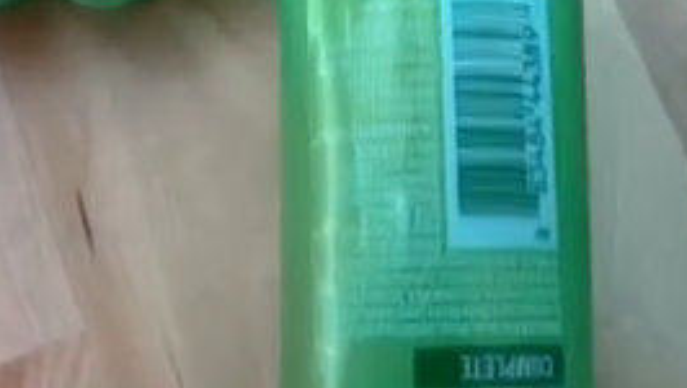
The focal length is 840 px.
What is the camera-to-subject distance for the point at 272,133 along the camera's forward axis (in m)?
0.139

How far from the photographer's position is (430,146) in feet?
0.307

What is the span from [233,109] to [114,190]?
23 mm

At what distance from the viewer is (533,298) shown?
0.091 metres

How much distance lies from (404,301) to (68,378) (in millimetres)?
66

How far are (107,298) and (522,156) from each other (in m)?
0.073

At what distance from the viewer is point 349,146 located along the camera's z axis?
95mm

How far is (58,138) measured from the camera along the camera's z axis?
0.142 metres

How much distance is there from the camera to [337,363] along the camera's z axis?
0.298 ft

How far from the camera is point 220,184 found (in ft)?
0.449

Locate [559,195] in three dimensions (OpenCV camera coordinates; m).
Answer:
(0.025, 0.000, 0.095)

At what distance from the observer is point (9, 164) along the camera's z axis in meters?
0.142

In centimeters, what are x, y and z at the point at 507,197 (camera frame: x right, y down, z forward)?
(1.8, 0.1, 9.3)

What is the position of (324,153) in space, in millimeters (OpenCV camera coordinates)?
(-2, -4, 97)

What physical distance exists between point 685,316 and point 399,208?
0.057 meters

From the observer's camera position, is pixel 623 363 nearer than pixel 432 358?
No

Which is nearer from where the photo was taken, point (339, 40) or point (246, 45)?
point (339, 40)

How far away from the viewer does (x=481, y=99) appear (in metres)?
0.095

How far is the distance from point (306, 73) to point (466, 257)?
29 millimetres
